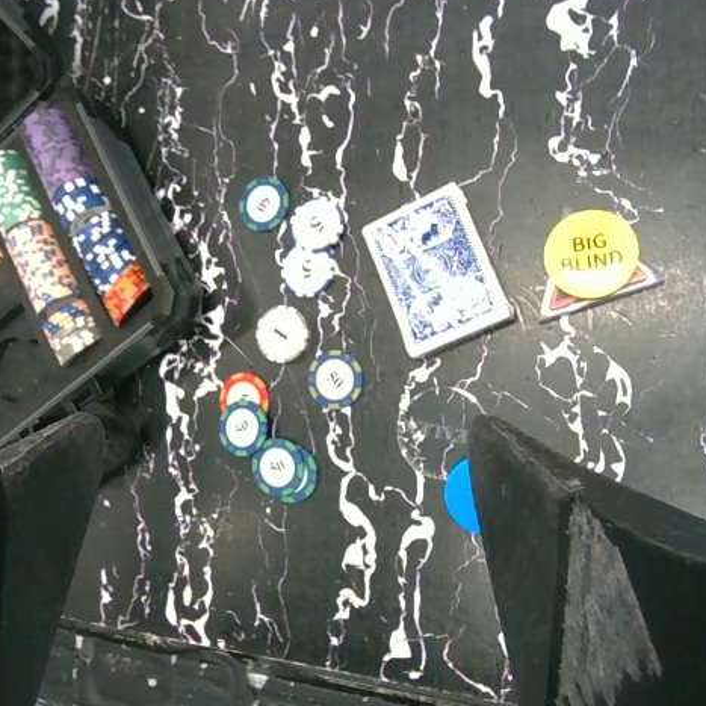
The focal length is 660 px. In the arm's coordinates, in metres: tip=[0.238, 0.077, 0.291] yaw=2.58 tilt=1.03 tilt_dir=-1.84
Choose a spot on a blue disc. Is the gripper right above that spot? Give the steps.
Blue disc: at (454, 498)
Spot straight below the gripper: (496, 412)
Gap right in the image: about -0.025 m
Gap up in the image: about -0.051 m
Image right, in the arm's axes = (cos(yaw), sin(yaw)) = (cos(2.58), sin(2.58)) = (-0.846, 0.533)
Image up, in the arm's axes = (-sin(yaw), cos(yaw)) = (-0.533, -0.846)
Move = gap right * image right + gap up * image up = -0.025 * (-0.846, 0.533) + (-0.051) * (-0.533, -0.846) = (0.048, 0.030) m
Target = tip + move = (0.238, 0.077) + (0.048, 0.030) = (0.286, 0.107) m
Distance to move = sqrt(0.048^2 + 0.030^2) = 0.057 m
Lined up (within 0.02 m)? 0.057 >= 0.02, so no
